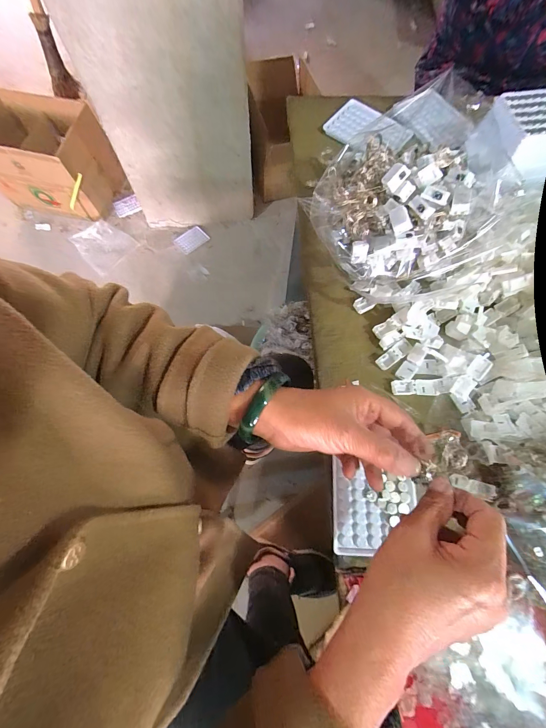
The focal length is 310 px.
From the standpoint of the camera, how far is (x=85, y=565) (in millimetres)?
177

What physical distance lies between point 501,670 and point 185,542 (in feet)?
1.032

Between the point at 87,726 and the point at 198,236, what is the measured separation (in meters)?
1.337

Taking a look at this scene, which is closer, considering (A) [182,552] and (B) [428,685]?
(A) [182,552]

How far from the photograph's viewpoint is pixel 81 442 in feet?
0.636

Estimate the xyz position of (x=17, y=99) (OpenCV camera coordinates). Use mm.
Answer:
(-903, -936, 1080)

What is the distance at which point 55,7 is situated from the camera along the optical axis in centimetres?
65.5

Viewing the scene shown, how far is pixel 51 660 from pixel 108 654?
2.7cm

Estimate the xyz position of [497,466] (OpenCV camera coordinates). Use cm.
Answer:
(25.6, 11.7, 34.8)

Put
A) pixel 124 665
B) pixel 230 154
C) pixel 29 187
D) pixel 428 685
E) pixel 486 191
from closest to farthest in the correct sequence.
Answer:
pixel 124 665, pixel 428 685, pixel 486 191, pixel 230 154, pixel 29 187

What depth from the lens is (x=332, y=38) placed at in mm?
1550

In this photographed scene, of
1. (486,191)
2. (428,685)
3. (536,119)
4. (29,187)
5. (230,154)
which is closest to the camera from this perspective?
(428,685)

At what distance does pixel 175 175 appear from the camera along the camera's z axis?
3.437 ft

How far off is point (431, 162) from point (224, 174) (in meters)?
0.952

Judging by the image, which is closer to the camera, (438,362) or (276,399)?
(276,399)

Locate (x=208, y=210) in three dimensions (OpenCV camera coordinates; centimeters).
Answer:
(-25.8, -61.5, 122.2)

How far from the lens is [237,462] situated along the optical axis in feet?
1.520

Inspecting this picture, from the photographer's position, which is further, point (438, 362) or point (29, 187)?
point (29, 187)

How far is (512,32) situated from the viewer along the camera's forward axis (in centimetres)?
61.6

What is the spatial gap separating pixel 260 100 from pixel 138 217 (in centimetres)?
77.6

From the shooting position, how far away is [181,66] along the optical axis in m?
0.733

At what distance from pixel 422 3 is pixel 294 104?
1690 millimetres

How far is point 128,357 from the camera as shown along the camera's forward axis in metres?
0.268
